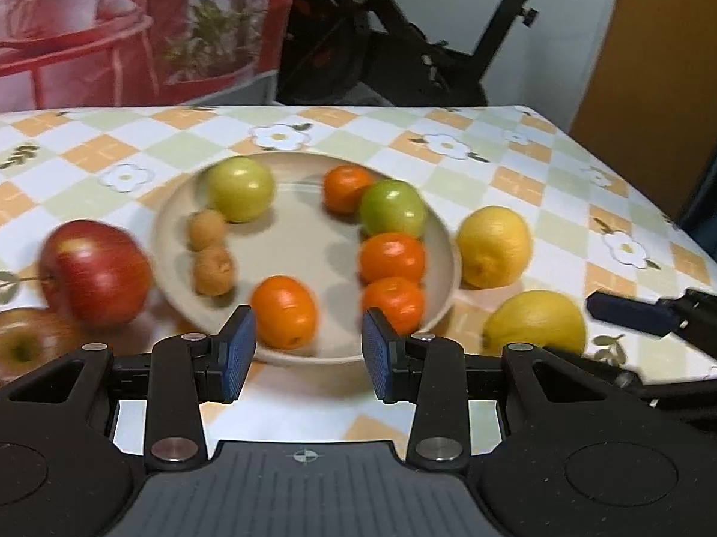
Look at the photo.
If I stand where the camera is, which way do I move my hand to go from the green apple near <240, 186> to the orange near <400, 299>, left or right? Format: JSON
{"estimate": "right"}
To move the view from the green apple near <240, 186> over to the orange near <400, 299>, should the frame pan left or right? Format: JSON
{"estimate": "right"}
